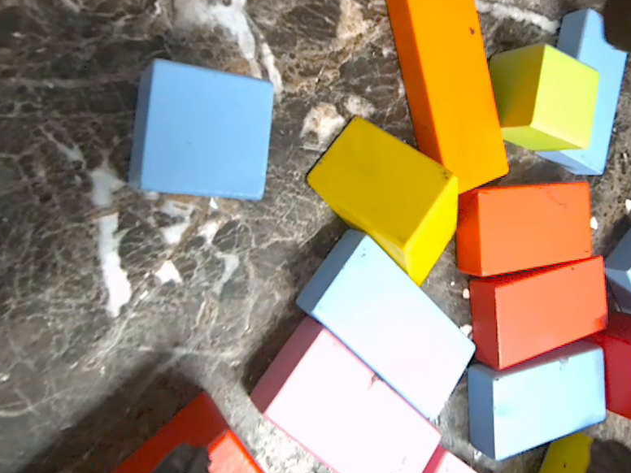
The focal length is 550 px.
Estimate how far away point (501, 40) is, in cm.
22.2
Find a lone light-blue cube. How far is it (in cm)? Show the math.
Position in the image: (202, 130)
Endpoints: (134, 123), (270, 138)
Apparent span = √((270 − 134)² + (138 − 123)²) = 137 px
Physical span ≈ 3.2 cm
Distance = focal length × physical span / apparent span = 550 × 3.2 / 137 = 12.8 cm
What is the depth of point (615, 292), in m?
0.250
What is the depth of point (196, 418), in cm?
14.7
